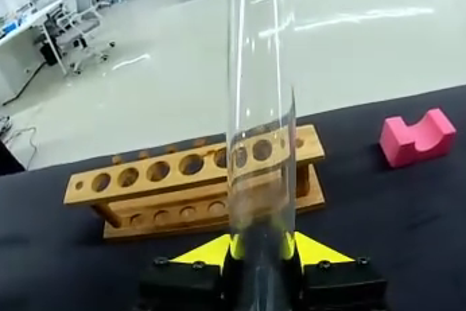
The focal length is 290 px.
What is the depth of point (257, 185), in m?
0.094
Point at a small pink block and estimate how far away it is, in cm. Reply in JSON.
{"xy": [420, 142], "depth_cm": 28.8}
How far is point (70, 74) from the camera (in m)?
2.466
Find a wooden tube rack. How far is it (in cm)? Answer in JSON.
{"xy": [187, 182], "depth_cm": 21.2}
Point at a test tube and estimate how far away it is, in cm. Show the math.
Location: (259, 136)
Endpoints: (230, 182), (296, 181)
Size in the image = √((296 − 230)² + (182 − 181)²) = 66 px
True size ≈ 2.3 cm
Distance from the camera = focal length × true size / size in the image = 290 × 2.3 / 66 = 10.1 cm
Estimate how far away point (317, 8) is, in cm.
268.7
